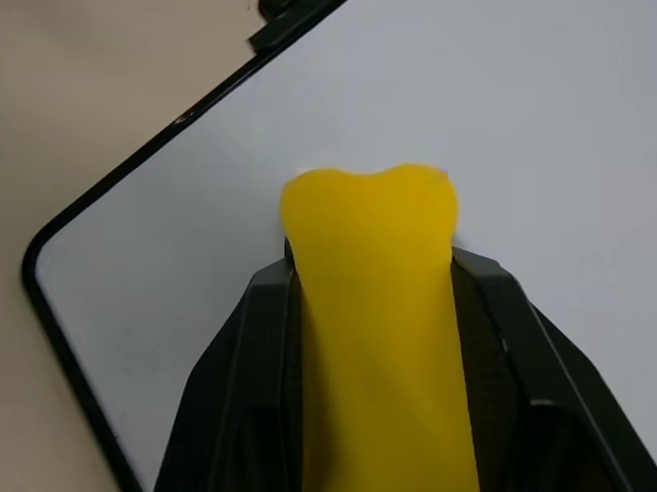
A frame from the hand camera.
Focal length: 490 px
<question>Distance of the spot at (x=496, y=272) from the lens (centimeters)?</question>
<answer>8.4</answer>
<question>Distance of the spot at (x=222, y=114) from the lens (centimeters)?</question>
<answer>14.6</answer>
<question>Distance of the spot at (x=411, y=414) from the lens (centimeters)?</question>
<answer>8.4</answer>
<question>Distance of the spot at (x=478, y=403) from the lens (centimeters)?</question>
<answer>7.8</answer>
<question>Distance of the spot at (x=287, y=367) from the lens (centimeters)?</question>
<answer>6.8</answer>
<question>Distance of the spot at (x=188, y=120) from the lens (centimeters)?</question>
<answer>14.6</answer>
